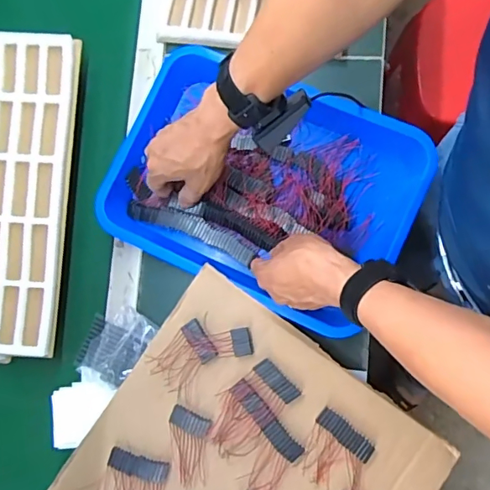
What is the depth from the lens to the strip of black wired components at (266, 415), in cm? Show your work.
Edges: (236, 384), (297, 459)
Actual size across the view ≈ 11.0 cm
Size in the image = √((297 − 236)² + (459 − 384)²) = 97 px
Focal length ≈ 490 px
Depth = focal length × actual size ÷ size in the image = 490 × 11.0 ÷ 97 = 55.6 cm
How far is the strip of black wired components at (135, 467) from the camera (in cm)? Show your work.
Edges: (109, 456), (168, 475)
Actual size across the view ≈ 7.2 cm
Size in the image = √((168 − 109)² + (475 − 456)²) = 62 px
Depth = focal length × actual size ÷ size in the image = 490 × 7.2 ÷ 62 = 56.9 cm
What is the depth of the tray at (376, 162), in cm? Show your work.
Edges: (136, 117), (404, 243)
Actual size across the view ≈ 36.9 cm
Size in the image = √((404 − 136)² + (243 − 117)²) = 296 px
Depth = focal length × actual size ÷ size in the image = 490 × 36.9 ÷ 296 = 61.1 cm
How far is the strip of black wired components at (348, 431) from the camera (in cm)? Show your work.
Edges: (320, 412), (371, 456)
Actual size across the view ≈ 7.5 cm
Size in the image = √((371 − 320)² + (456 − 412)²) = 67 px
Depth = focal length × actual size ÷ size in the image = 490 × 7.5 ÷ 67 = 54.9 cm
